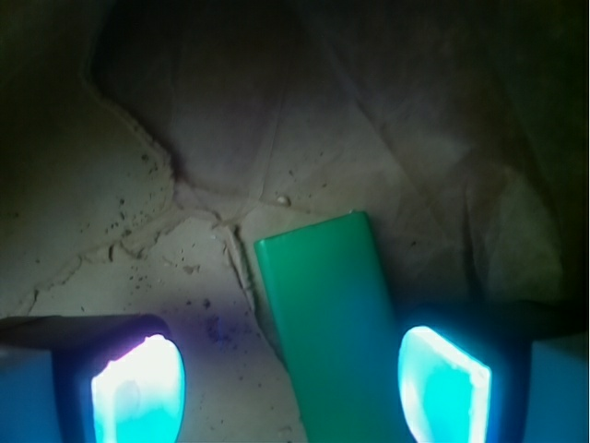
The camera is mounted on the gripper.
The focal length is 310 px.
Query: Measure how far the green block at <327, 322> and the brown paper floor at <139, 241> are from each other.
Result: approx. 62mm
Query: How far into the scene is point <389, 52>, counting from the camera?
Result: approx. 91mm
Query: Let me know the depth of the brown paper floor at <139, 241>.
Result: approx. 94mm
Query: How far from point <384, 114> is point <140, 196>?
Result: approx. 80mm
